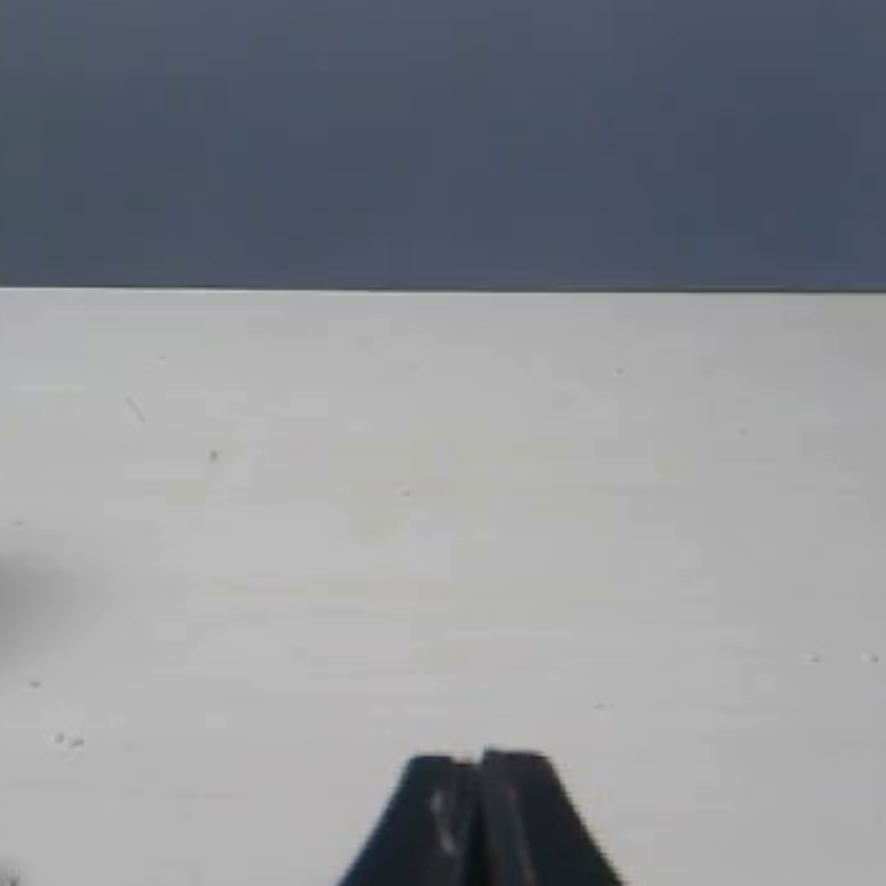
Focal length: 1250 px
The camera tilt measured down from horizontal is 30°.
